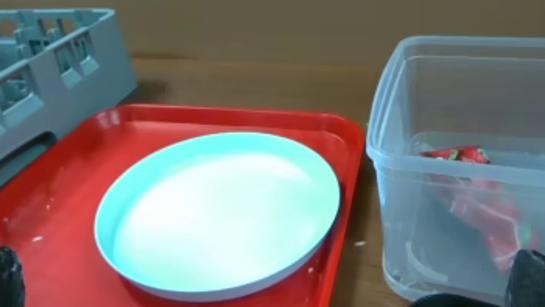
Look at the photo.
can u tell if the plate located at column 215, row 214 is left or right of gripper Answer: Left.
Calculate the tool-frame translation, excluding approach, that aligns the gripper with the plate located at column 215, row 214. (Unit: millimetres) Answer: Shift 40 mm to the left and 183 mm down.
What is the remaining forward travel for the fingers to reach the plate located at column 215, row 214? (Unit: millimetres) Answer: I'd say 246 mm.
